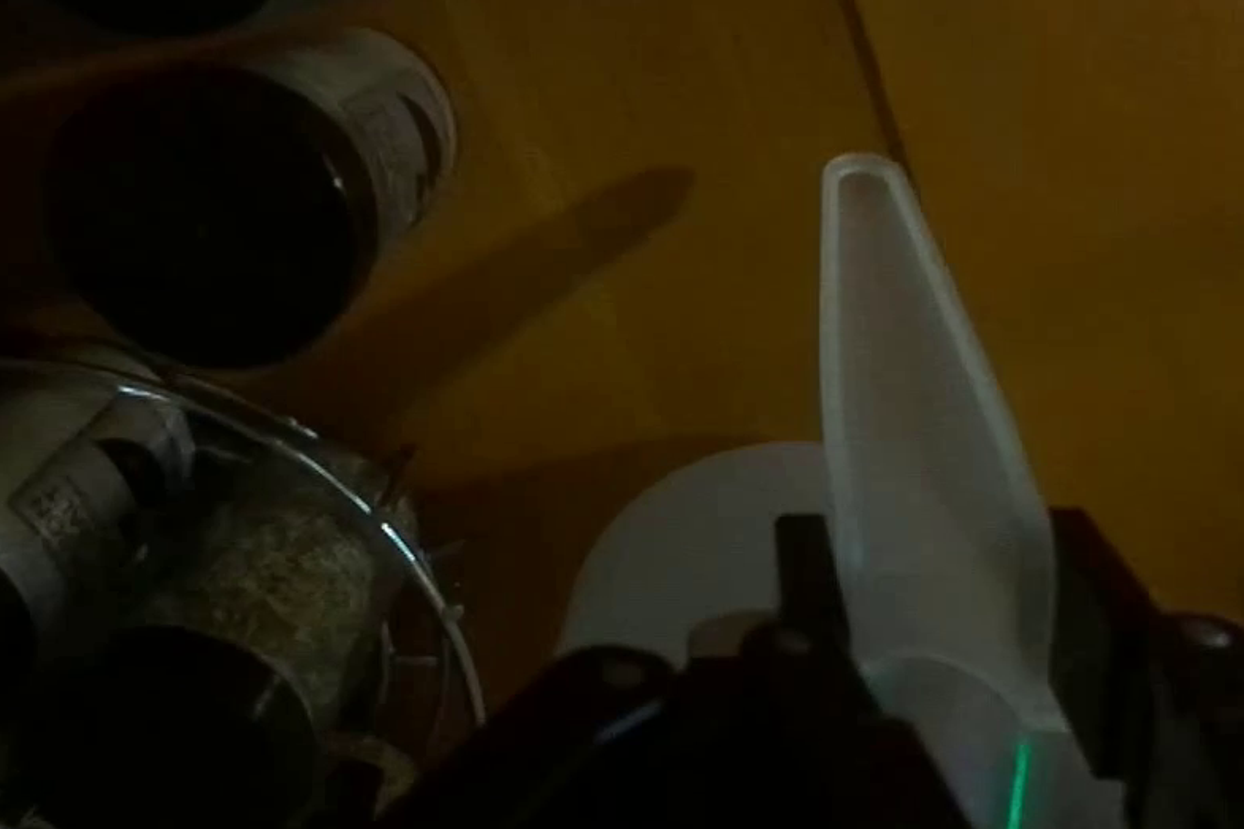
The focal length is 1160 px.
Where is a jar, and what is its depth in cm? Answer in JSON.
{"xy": [249, 171], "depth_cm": 16.7}
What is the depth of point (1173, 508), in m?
0.29
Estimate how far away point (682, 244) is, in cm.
25.9
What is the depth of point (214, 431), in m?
0.25
